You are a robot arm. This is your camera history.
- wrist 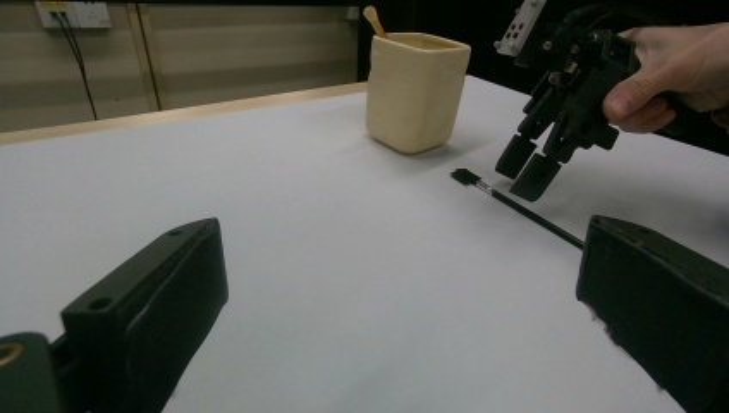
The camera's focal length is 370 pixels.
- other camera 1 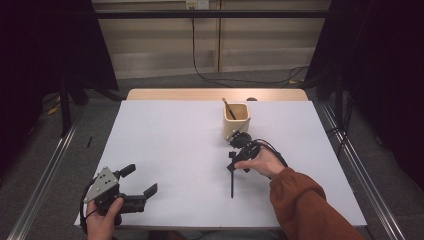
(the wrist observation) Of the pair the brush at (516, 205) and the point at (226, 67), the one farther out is the point at (226, 67).
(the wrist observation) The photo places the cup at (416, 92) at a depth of 36.3 centimetres.
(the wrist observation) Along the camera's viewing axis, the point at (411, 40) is 41.9 centimetres out.
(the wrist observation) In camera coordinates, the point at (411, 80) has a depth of 35.8 centimetres.
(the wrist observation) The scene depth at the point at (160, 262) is 6.6 centimetres.
